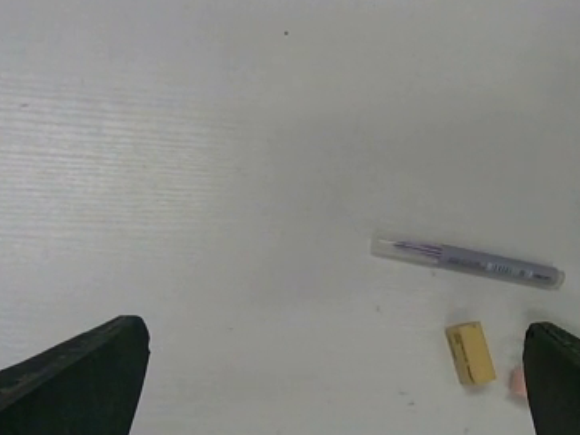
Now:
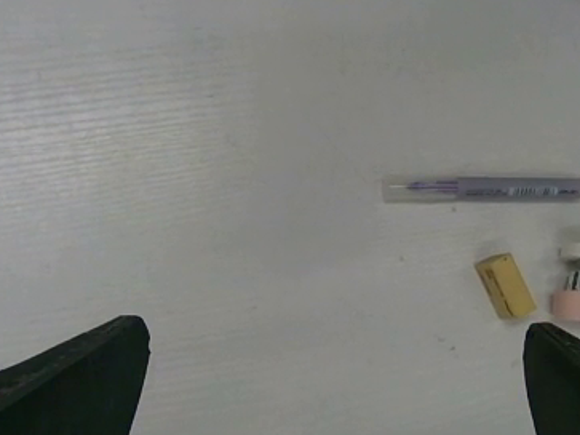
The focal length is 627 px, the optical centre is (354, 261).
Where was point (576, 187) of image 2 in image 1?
[549, 275]
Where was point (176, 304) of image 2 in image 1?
[160, 310]
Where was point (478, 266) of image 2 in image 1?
[448, 330]
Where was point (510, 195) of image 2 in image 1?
[488, 270]
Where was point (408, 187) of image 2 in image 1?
[395, 245]
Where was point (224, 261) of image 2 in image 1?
[213, 279]
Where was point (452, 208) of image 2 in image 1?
[433, 272]
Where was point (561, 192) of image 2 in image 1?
[535, 276]
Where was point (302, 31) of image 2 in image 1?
[325, 89]
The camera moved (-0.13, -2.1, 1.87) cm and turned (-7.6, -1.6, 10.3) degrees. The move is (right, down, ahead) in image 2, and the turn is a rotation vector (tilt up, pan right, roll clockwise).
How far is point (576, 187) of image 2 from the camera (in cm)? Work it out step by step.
In image 1: (549, 275)
Lens distortion: small
Without the rotation = (549, 275) rotated by (7.6, 1.6, -10.3) degrees = (562, 154)
Parallax in y = 154 - 187 = -33 px
Pixels from centre = 154 - 261 = -107 px
Depth = (focal length * move down - pixels from centre * move ahead) / parallax = (627 * (-2.1) - (-107) * 1.87) / (-33) = (-1316.7 - (-200.09)) / (-33) = -1116.61 / (-33) = 33.8 cm
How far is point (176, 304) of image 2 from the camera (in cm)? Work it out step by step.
In image 1: (160, 310)
Lens distortion: small
Without the rotation = (160, 310) rotated by (7.6, 1.6, -10.3) degrees = (184, 259)
Parallax in y = 259 - 304 = -45 px
Pixels from centre = 259 - 261 = -2 px
Depth = (focal length * move down - pixels from centre * move ahead) / parallax = (627 * (-2.1) - (-2) * 1.87) / (-45) = (-1316.7 - (-3.74)) / (-45) = -1312.96 / (-45) = 29.2 cm
